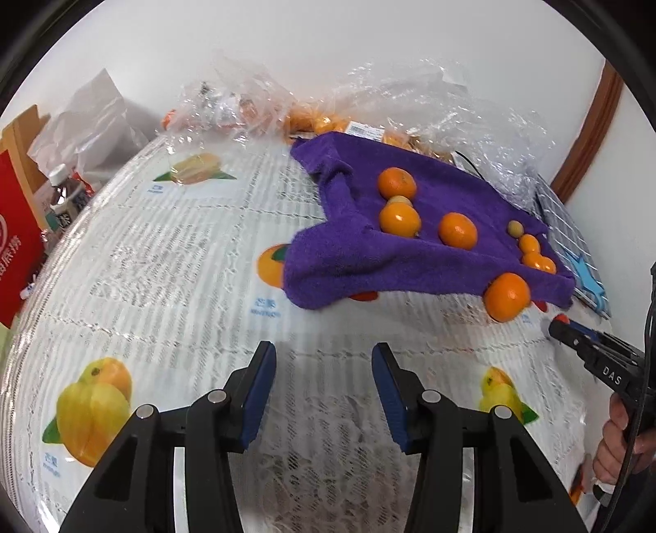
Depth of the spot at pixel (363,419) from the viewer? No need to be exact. 11 cm
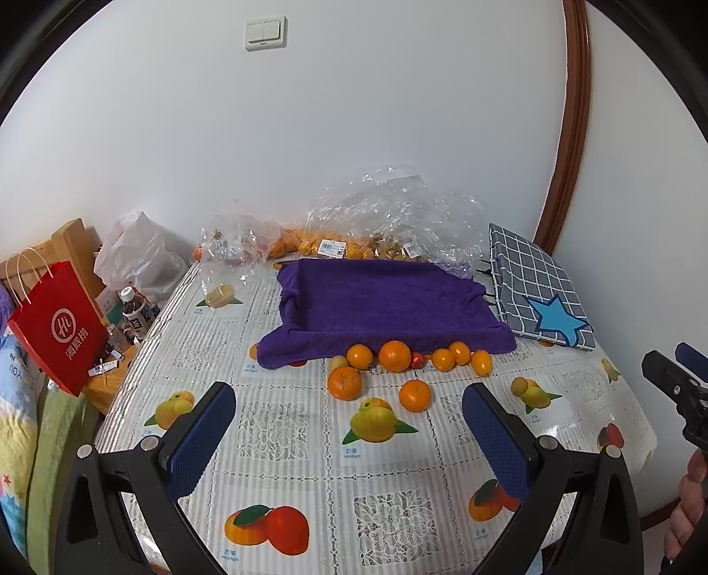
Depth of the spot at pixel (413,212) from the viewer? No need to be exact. 56 cm
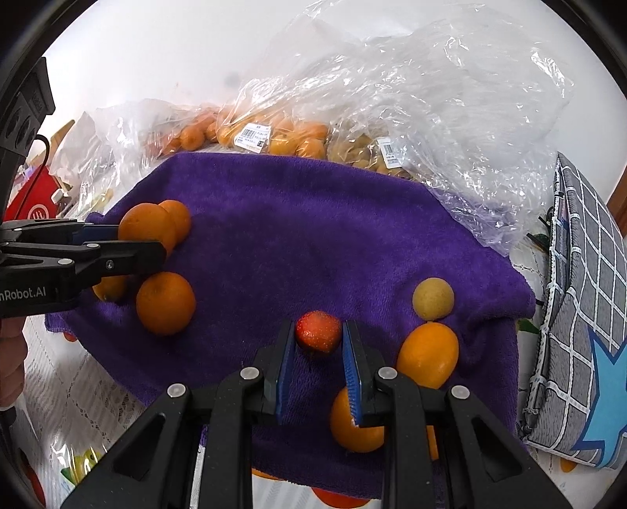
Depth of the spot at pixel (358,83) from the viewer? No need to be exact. 22 cm
